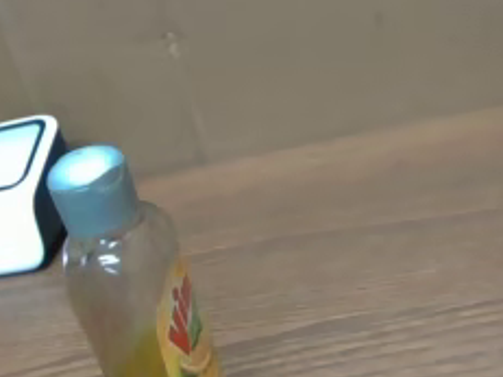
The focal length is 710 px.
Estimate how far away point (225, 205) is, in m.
0.573
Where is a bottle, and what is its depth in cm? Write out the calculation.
Location: (142, 321)
Edges: (91, 347), (197, 308)
Apparent size = sqrt((197 - 91)^2 + (347 - 308)^2) = 113 px
Physical size: about 4.6 cm
Depth = focal length * physical size / apparent size = 710 * 4.6 / 113 = 28.9 cm
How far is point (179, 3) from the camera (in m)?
0.599
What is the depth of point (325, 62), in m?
0.602
